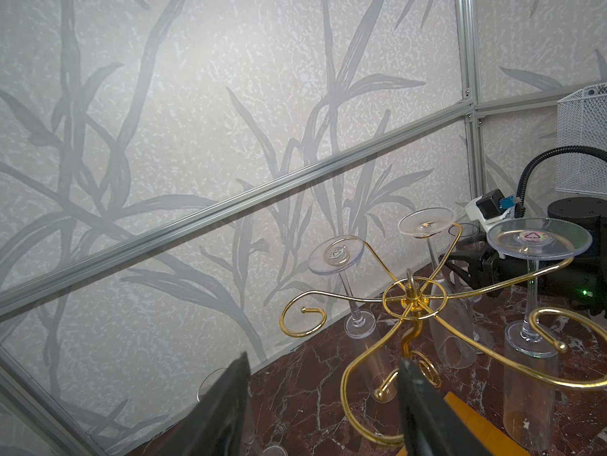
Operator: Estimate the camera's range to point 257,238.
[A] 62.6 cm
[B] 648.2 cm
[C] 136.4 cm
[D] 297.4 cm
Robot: [A] 62.6 cm
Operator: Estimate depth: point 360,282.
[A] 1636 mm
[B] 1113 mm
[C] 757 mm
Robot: [C] 757 mm
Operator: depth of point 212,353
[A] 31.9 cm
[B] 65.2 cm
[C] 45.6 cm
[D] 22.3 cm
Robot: [B] 65.2 cm
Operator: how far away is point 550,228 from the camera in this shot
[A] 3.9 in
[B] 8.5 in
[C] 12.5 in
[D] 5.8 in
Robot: [B] 8.5 in
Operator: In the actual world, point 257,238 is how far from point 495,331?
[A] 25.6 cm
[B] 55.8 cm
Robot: [B] 55.8 cm
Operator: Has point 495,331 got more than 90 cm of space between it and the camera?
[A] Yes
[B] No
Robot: [B] No
